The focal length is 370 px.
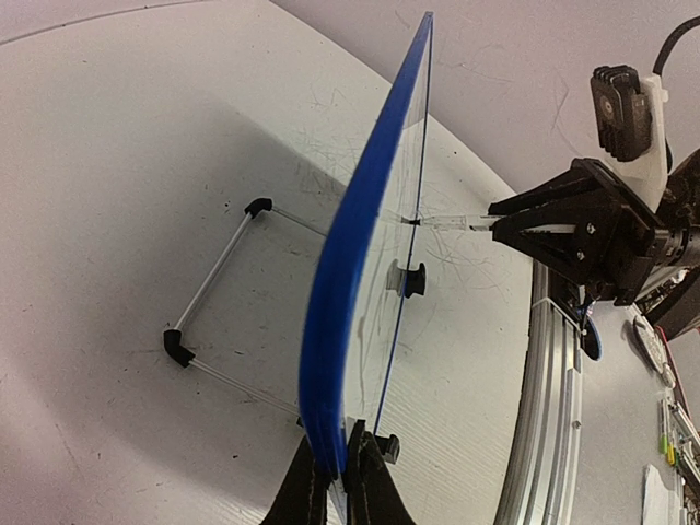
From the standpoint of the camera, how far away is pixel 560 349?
0.420 m

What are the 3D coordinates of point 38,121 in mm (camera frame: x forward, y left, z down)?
(243, 270, -120)

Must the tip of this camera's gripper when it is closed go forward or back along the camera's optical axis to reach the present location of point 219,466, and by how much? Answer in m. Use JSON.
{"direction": "forward", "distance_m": 0.095}

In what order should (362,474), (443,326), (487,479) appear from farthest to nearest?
(443,326)
(487,479)
(362,474)

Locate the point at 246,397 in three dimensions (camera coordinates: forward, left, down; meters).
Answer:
(0.222, 0.060, 0.091)

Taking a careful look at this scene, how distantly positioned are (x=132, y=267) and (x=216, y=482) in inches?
5.95

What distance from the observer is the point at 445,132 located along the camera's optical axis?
0.635 meters

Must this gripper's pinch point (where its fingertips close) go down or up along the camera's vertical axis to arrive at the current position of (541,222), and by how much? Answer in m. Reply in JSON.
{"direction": "up", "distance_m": 0.072}

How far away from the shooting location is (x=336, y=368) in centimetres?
5.3

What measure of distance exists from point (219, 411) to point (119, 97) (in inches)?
12.16

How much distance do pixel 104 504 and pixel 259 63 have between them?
0.514m

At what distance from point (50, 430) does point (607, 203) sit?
349 millimetres

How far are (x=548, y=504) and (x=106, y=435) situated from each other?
1.248 ft

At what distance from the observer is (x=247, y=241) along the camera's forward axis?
29.3 centimetres

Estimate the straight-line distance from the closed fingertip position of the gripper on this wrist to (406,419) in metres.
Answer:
0.200

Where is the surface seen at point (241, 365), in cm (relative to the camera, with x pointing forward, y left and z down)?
(23.3, 6.6, 7.3)

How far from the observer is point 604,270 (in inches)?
8.03

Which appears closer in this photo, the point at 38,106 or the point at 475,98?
the point at 38,106

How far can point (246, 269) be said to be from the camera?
0.911ft

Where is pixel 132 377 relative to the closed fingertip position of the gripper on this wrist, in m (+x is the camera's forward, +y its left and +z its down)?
(0.099, 0.125, 0.022)

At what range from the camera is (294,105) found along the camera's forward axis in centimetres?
44.0

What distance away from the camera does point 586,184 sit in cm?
20.9

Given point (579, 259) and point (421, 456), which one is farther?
point (421, 456)

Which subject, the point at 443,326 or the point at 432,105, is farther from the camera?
the point at 432,105

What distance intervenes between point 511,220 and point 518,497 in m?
0.254

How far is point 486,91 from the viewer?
23.94 inches

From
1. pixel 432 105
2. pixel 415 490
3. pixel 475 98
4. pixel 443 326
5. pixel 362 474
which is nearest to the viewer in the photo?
pixel 362 474
